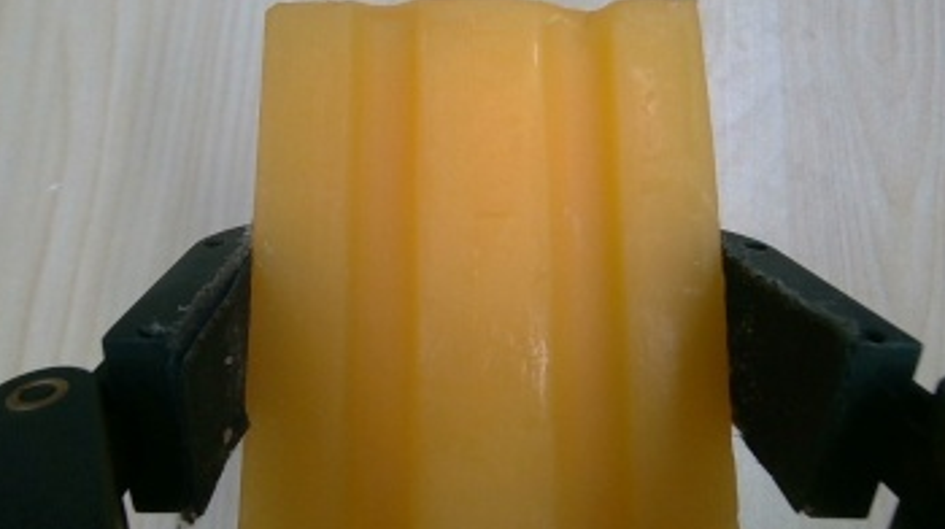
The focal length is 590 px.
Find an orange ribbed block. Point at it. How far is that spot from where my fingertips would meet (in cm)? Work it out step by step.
Where the fingertips would meet: pixel (474, 263), depth ≈ 11.4 cm
Orange ribbed block: pixel (490, 398), depth ≈ 7.7 cm
Forward = object depth - fingertip depth = 7.7 - 11.4 = -3.7 cm
Right of the fingertips ≈ -0.1 cm
Down from the fingertips ≈ 1.5 cm
Straight-line distance = √(forward² + right² + down²) = √((-3.7)² + (-0.1)² + 1.5²) = 4.0 cm
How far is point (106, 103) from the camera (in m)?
0.224
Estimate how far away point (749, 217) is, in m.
0.199
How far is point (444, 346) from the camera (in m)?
0.078
